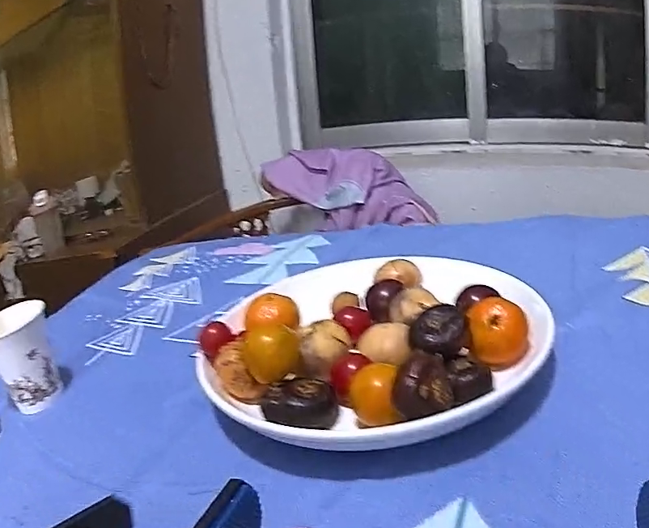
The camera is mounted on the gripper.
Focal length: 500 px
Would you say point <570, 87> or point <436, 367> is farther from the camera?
point <570, 87>

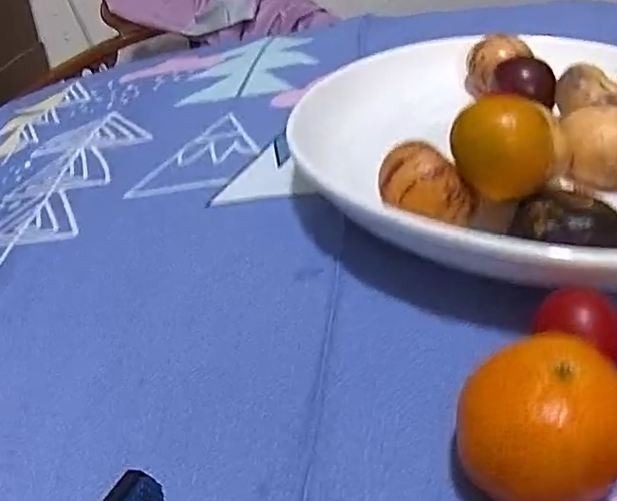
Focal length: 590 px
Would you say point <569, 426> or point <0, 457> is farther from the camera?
point <0, 457>

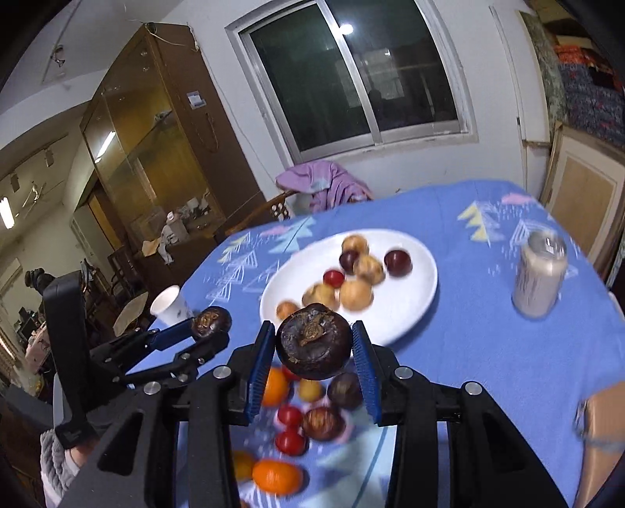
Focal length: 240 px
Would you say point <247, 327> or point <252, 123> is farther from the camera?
point <252, 123>

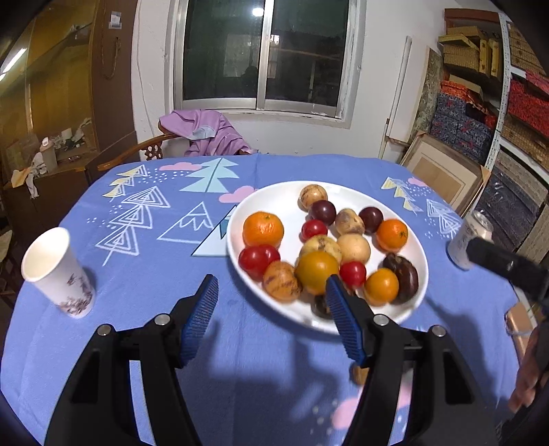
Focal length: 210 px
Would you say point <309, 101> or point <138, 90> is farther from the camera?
point <309, 101>

